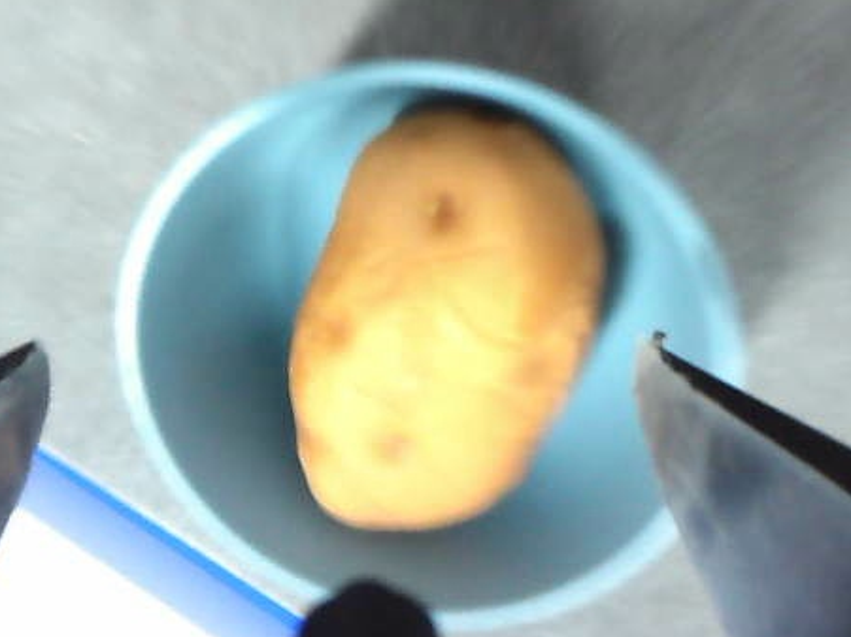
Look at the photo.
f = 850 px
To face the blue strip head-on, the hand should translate 0.086 m to the left and 0.119 m down.
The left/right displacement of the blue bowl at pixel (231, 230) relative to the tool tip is 0.028 m to the left.
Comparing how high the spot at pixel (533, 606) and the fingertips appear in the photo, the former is lower.
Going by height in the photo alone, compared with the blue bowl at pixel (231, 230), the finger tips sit lower.
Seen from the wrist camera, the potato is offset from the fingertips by 0.017 m to the right.
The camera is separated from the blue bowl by 0.189 m.
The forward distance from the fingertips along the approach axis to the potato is 0.025 m.
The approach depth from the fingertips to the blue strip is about 0.102 m.
